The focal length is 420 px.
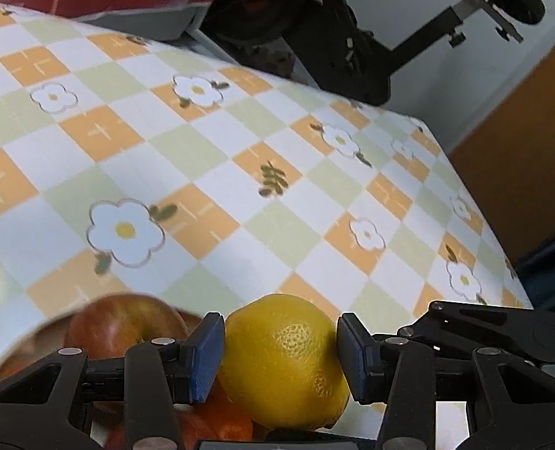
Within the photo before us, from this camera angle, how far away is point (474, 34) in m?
1.227

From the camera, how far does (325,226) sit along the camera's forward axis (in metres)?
0.393

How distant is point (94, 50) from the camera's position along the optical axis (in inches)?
15.30

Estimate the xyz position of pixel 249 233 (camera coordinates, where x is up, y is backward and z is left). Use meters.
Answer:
(-0.007, -0.343, 0.022)

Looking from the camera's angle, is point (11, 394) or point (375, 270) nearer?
point (11, 394)

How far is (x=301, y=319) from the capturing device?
162mm

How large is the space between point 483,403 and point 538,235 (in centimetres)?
98.0

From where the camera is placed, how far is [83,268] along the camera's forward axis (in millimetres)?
253

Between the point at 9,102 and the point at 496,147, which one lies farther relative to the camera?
the point at 496,147

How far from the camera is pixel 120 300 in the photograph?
19.1 centimetres

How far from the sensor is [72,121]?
1.046 ft

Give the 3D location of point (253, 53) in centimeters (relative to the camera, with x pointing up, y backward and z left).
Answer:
(62.0, -144.7, 8.6)

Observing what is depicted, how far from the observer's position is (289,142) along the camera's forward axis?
1.478 feet

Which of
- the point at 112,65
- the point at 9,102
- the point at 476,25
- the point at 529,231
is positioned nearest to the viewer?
the point at 9,102

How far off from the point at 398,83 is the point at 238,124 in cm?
119.8

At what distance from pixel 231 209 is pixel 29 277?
0.173 m

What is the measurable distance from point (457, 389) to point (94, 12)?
43.82 inches

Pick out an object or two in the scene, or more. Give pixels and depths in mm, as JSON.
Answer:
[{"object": "yellow lemon", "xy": [283, 362], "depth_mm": 151}, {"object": "exercise bike", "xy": [334, 11], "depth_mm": 1181}, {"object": "apple", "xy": [124, 322], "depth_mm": 183}]
